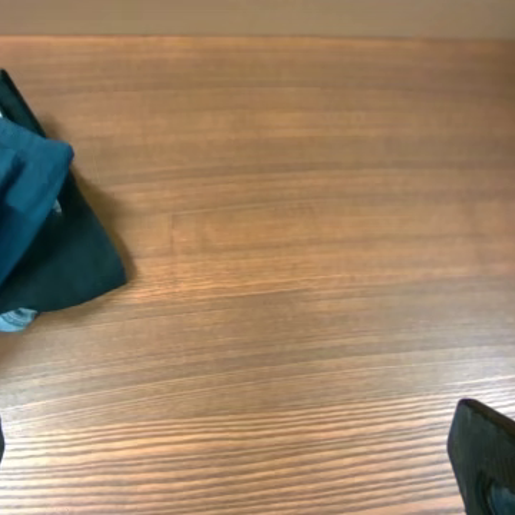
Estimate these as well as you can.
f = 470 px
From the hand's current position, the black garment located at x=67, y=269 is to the left.
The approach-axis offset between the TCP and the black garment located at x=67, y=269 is 319 millimeters.
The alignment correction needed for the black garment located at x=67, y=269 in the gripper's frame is 154 millimeters left and 131 millimeters down.
